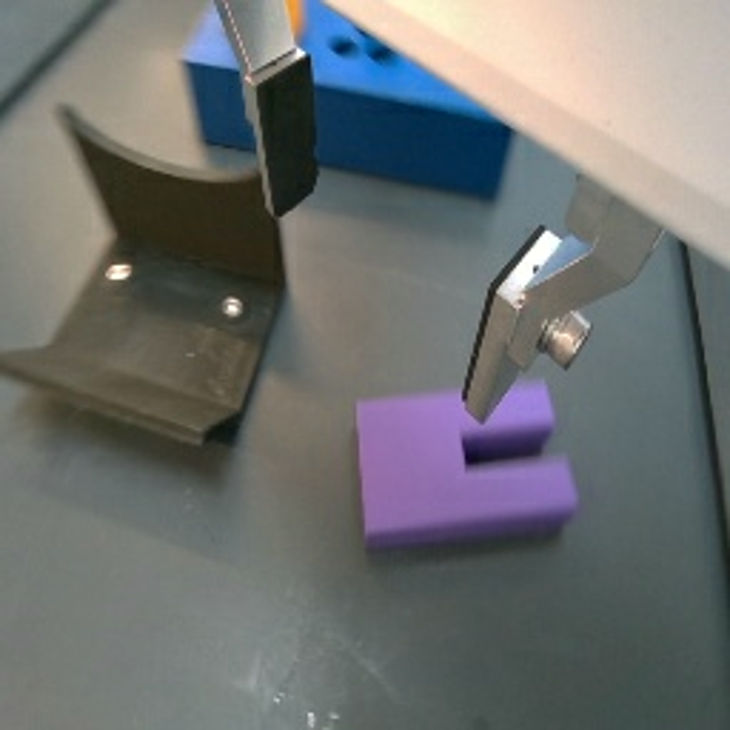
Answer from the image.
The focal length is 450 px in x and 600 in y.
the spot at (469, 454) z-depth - 230 millimetres
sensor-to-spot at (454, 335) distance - 269 millimetres
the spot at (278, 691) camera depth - 189 millimetres
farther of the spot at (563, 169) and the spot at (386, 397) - The spot at (563, 169)
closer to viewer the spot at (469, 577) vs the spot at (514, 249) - The spot at (469, 577)
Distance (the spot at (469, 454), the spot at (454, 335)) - 62 millimetres
